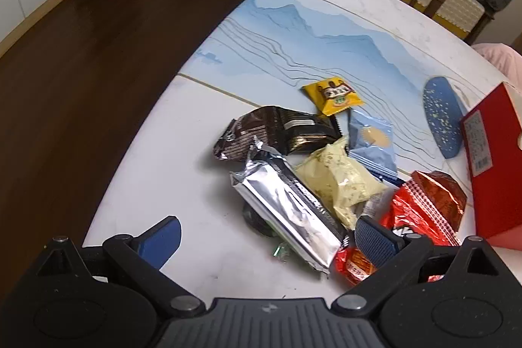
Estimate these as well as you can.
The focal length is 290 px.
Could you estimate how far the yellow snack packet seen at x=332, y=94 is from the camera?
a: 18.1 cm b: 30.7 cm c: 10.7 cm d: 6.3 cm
b
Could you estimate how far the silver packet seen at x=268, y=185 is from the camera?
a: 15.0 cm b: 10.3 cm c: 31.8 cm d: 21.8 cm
d
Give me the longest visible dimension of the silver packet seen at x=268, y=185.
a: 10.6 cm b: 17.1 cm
a
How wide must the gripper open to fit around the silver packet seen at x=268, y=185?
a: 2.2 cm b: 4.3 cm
b
